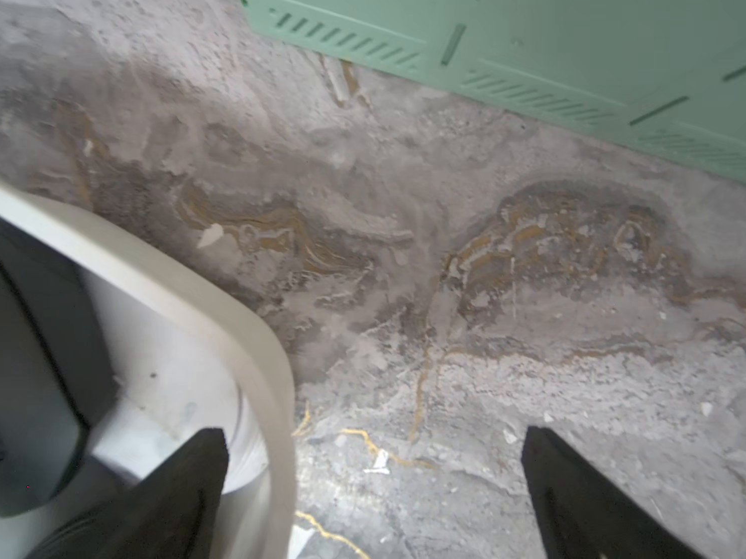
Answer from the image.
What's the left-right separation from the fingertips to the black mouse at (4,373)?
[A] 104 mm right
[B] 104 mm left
B
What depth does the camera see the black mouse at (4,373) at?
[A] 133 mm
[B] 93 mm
B
